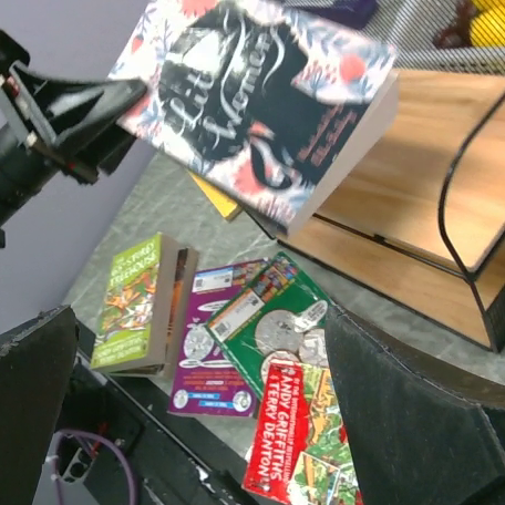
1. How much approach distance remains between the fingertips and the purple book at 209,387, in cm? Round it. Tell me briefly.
About 14 cm.
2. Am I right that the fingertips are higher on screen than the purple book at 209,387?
Yes.
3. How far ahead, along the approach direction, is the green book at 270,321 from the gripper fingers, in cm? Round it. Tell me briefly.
18 cm along the approach axis.
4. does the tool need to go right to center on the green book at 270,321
Yes
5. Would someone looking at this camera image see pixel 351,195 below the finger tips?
No.
